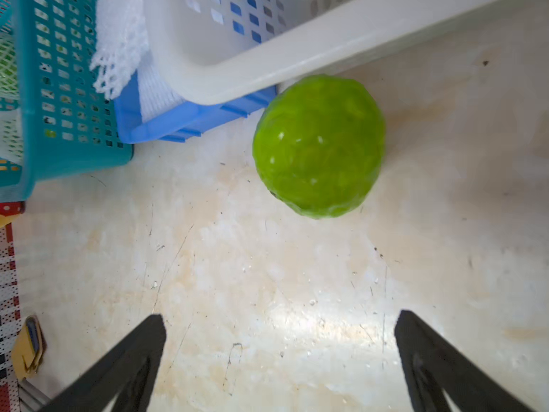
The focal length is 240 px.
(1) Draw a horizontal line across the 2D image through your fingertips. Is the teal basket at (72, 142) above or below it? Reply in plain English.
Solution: In the 2D image, the teal basket at (72, 142) is above the fingertips.
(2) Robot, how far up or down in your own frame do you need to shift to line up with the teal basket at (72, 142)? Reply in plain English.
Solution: Shift 2.8 centimetres up to line up.
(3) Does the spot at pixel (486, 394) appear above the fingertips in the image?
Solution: No.
